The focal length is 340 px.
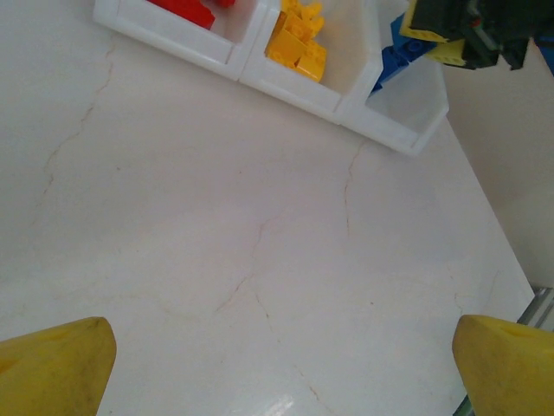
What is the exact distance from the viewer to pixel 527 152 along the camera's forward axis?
0.537m

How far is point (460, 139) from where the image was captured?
600 mm

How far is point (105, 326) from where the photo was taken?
92 mm

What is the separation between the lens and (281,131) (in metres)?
0.352

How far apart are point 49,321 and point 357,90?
1.054ft

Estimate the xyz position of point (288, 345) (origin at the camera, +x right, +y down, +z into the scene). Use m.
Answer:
(0.009, 0.115, 0.284)

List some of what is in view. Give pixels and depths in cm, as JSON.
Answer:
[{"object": "long white tray", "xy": [290, 85], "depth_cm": 32.3}]

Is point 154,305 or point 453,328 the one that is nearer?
point 154,305

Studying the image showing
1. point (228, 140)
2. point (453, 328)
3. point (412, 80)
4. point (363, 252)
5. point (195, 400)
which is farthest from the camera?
point (412, 80)

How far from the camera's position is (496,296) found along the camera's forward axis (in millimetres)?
470

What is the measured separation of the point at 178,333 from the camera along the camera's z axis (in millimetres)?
242

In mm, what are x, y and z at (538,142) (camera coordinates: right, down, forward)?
(406, -101, 522)

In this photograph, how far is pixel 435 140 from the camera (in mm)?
509

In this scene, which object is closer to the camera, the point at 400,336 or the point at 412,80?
the point at 400,336

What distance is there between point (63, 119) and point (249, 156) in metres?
0.151

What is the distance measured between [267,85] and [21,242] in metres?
0.229

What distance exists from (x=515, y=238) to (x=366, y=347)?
0.428 metres

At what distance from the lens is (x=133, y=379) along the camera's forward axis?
0.719 feet
